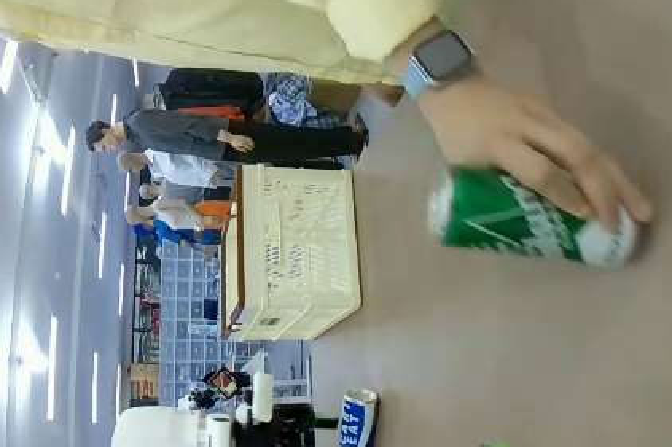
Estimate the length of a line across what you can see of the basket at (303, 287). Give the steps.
Physical size ≈ 19.0 cm
Edges: (244, 252), (357, 259)
Size in pixels = √((357 − 244)² + (259 − 252)²) = 113 px
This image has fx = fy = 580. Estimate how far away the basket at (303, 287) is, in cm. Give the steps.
Depth = focal length × physical size / size in pixels = 580 × 19.0 / 113 = 97.5 cm
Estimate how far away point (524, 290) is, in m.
0.542
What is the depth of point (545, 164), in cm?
33.7
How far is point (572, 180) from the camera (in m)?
0.341
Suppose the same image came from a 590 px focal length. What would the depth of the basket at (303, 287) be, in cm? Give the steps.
Depth = focal length × physical size / size in pixels = 590 × 19.0 / 113 = 99.2 cm
